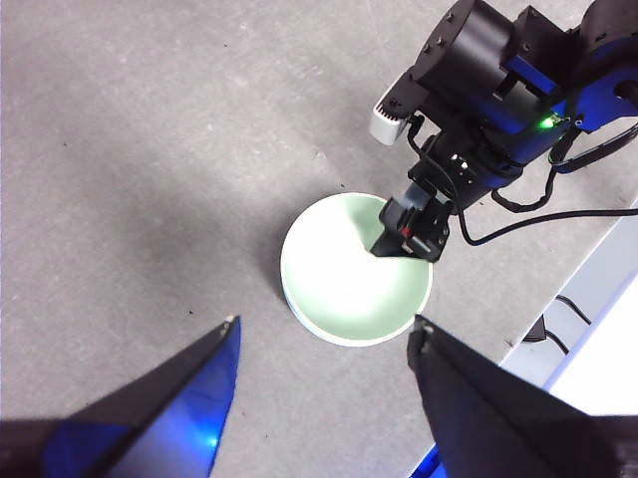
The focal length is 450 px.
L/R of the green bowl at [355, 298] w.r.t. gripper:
right
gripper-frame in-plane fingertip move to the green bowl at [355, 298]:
right: 0.030 m, down: 0.144 m
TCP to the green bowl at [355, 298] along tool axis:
0.293 m
